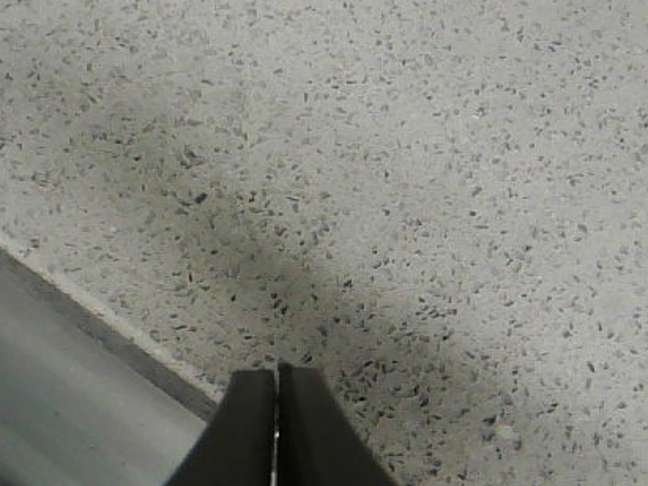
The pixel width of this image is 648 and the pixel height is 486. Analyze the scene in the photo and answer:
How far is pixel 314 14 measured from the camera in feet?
0.820

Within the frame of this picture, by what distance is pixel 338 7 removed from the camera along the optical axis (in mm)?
253

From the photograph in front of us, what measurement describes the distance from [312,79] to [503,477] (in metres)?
0.126

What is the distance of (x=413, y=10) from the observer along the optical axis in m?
0.258

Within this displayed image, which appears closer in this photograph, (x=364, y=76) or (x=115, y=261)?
(x=115, y=261)

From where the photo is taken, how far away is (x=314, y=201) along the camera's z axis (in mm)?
222

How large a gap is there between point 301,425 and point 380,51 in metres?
0.177

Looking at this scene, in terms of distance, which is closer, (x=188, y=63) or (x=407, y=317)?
(x=407, y=317)

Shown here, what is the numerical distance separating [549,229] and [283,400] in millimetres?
152

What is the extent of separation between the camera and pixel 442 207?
0.229 metres

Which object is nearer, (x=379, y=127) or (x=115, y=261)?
(x=115, y=261)

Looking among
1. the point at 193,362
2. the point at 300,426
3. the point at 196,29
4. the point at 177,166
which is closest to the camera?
the point at 300,426

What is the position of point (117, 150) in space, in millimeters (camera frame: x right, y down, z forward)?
(-59, -26, 217)

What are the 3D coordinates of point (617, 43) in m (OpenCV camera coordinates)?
(0.098, -0.067, 0.269)

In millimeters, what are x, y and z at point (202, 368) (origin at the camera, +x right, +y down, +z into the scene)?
(-31, 32, 196)

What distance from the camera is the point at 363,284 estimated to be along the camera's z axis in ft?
0.703

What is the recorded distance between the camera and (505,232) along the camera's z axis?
0.230 m

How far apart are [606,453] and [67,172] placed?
16.2 cm

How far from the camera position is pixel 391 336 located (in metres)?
0.210

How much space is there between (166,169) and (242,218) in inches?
1.02

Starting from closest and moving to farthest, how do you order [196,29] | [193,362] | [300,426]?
[300,426]
[193,362]
[196,29]

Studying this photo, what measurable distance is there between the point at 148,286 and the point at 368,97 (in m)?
0.091

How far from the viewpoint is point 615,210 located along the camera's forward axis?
0.241 meters
